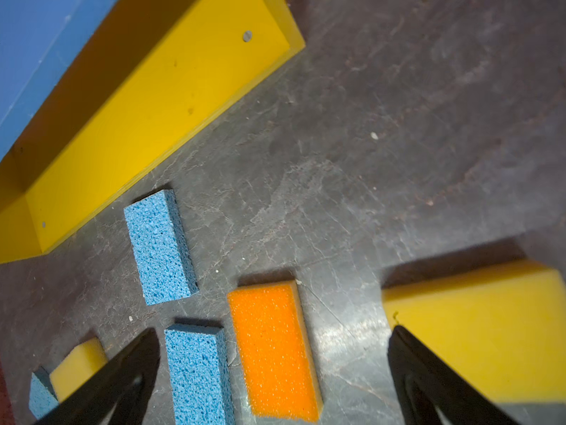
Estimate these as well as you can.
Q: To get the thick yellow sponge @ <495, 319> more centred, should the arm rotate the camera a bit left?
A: no
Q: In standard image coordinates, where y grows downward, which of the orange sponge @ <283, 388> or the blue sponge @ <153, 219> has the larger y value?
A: the orange sponge
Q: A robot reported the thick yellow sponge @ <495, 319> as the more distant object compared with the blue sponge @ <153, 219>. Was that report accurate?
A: no
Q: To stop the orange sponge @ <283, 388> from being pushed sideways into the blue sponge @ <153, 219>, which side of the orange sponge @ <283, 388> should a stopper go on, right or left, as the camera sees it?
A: left
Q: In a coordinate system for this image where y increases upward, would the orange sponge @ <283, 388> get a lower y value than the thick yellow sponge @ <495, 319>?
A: yes
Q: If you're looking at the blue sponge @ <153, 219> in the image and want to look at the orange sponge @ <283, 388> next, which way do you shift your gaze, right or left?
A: right
